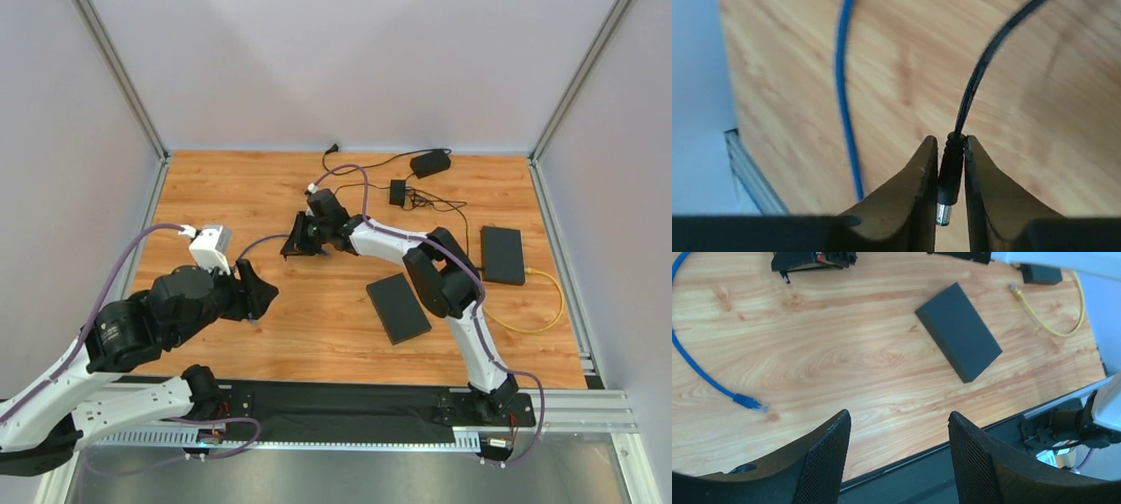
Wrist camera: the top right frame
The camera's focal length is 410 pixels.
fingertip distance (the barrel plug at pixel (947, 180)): 0.016 m.
